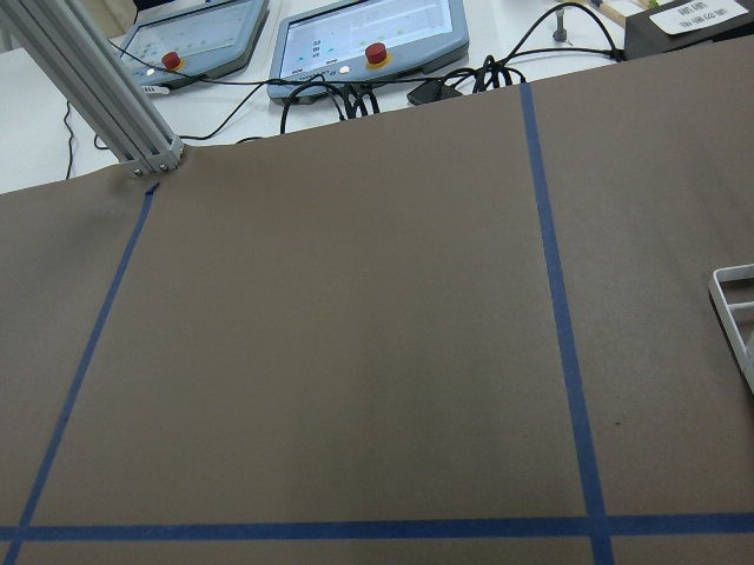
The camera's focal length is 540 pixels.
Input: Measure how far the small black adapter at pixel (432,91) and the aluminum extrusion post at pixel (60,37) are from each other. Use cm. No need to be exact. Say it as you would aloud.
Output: forty-two centimetres
